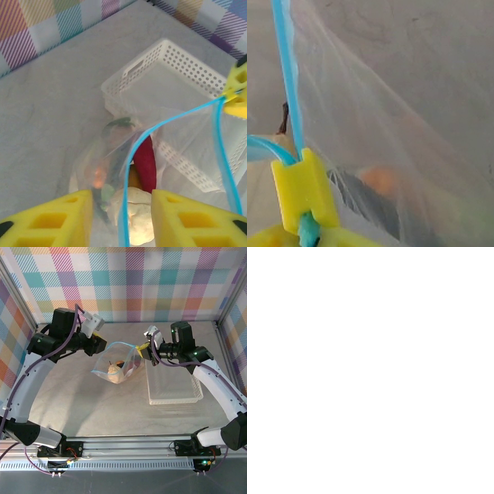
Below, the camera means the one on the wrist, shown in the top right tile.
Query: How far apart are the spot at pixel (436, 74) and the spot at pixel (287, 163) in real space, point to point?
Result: Around 42.4 cm, point to point.
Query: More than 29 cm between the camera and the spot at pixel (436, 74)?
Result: yes
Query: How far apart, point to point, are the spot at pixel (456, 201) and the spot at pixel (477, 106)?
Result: 11.1 cm
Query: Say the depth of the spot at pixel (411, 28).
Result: I'd say 54.4 cm.
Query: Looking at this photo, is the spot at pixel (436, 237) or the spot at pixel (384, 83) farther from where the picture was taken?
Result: Probably the spot at pixel (384, 83).
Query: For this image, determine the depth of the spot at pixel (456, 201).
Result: About 41.8 cm.
